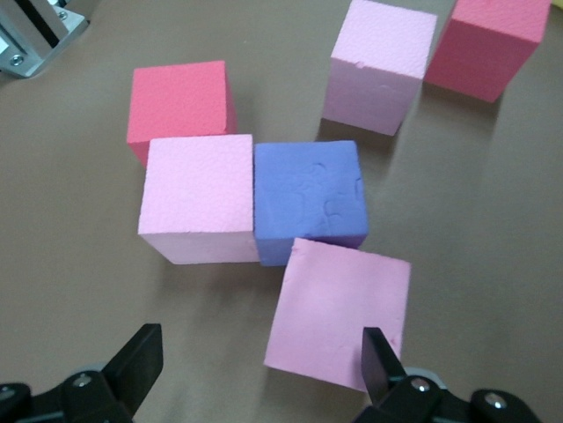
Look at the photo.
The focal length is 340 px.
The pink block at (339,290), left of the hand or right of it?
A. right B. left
A
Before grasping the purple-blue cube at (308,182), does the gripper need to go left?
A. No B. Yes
A
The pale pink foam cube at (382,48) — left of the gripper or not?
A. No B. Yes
A
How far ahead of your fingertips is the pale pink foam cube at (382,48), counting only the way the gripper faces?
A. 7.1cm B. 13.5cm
A
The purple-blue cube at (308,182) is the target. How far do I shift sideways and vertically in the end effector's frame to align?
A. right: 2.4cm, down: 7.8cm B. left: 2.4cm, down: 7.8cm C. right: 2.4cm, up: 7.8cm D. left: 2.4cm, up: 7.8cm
C
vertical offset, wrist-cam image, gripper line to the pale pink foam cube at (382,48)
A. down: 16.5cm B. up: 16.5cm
B
